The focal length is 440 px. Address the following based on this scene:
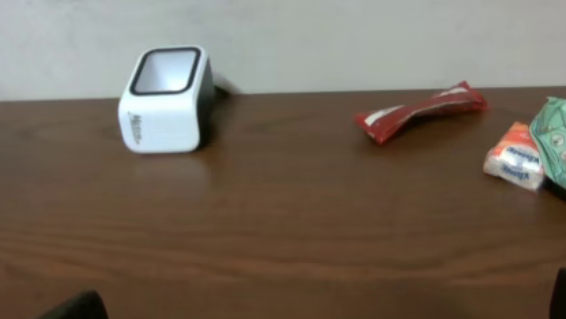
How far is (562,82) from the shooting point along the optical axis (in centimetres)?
55.9

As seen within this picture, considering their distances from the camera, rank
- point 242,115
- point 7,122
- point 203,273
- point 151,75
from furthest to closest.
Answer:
point 7,122
point 242,115
point 151,75
point 203,273

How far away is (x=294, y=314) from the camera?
300mm

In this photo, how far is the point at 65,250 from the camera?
1.261ft

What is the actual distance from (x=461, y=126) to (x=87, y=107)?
51.3 cm

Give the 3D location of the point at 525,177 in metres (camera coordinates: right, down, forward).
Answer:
(0.218, 0.016, 0.379)

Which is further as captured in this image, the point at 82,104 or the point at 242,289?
the point at 82,104

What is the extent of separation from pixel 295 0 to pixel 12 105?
455mm

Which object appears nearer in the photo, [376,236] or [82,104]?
[376,236]

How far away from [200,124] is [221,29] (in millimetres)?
164

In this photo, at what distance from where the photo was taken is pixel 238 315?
305mm

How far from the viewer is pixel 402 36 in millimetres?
562

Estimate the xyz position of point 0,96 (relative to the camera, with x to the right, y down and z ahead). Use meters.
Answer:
(-0.431, -0.097, 0.705)

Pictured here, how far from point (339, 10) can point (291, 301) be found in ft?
1.27

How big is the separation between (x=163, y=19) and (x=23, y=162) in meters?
0.25

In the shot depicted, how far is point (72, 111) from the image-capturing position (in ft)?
2.12

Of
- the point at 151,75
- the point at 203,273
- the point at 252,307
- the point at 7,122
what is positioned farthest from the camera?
the point at 7,122

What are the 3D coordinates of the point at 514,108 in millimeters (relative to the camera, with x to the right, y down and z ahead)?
(286, -63, 523)

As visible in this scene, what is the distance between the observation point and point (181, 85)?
498 mm

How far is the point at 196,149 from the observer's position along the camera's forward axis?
0.51 meters

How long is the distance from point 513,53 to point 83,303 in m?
0.59

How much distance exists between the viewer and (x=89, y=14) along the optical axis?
613 mm
